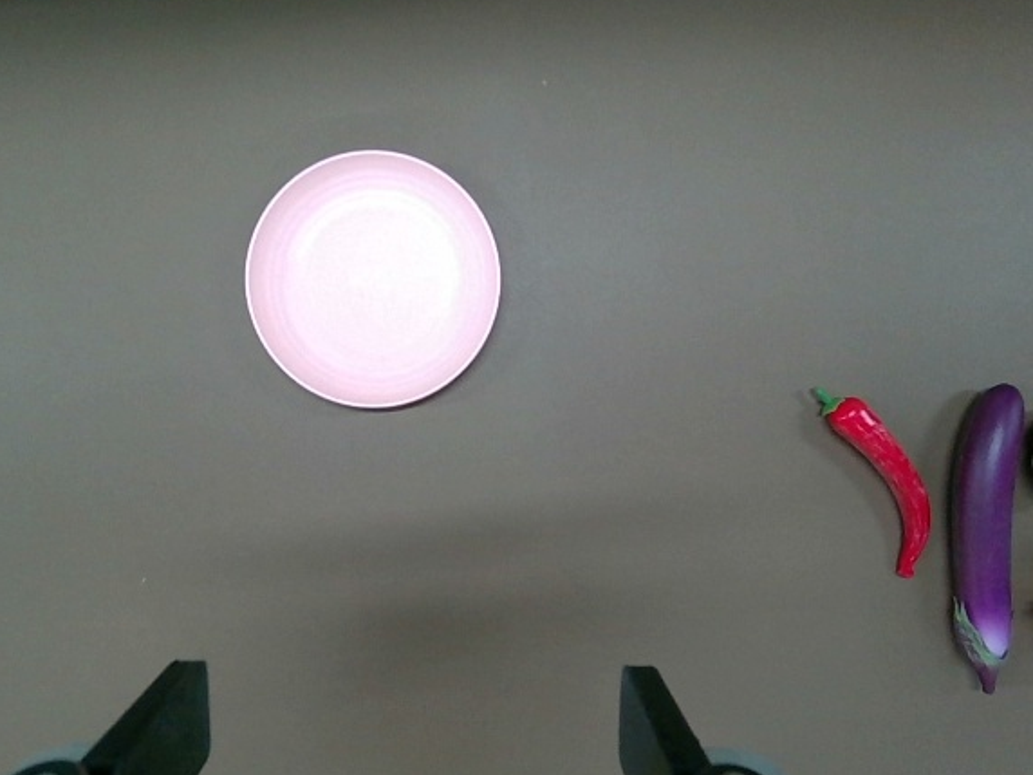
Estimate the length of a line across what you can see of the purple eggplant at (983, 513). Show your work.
True span ≈ 22.4 cm
Edge pixels: (974, 666), (991, 389)
Span in pixels = √((991 − 974)² + (666 − 389)²) = 278 px
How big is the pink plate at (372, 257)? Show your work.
True span ≈ 19.8 cm
Edge pixels: (282, 188), (463, 370)
Span in pixels = √((463 − 282)² + (370 − 188)²) = 257 px
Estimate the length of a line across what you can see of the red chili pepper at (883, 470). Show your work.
True span ≈ 14.2 cm
Edge pixels: (849, 398), (921, 552)
Span in pixels = √((921 − 849)² + (552 − 398)²) = 170 px
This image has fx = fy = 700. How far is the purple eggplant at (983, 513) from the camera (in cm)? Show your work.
Distance from the camera = focal length × true span / span in pixels = 700 × 22.4 / 278 = 56.4 cm
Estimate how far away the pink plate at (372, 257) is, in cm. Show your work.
Distance from the camera = focal length × true span / span in pixels = 700 × 19.8 / 257 = 53.9 cm
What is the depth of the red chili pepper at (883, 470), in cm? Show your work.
Distance from the camera = focal length × true span / span in pixels = 700 × 14.2 / 170 = 58.5 cm
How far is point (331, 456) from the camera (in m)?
0.57
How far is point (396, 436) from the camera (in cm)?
57.1
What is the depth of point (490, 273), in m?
0.55
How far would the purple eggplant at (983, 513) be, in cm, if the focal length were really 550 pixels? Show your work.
Distance from the camera = focal length × true span / span in pixels = 550 × 22.4 / 278 = 44.3 cm
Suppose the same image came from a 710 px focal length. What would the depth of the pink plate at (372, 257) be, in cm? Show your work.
Distance from the camera = focal length × true span / span in pixels = 710 × 19.8 / 257 = 54.7 cm
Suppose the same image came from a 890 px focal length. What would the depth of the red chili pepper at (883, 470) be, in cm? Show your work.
Distance from the camera = focal length × true span / span in pixels = 890 × 14.2 / 170 = 74.3 cm
